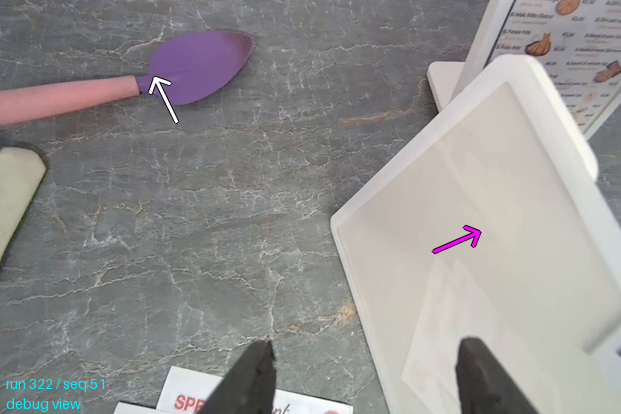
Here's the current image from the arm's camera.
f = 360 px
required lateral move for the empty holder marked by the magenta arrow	right
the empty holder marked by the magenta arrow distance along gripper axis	8 cm
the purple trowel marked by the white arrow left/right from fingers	left by 19 cm
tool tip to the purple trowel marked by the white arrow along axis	28 cm
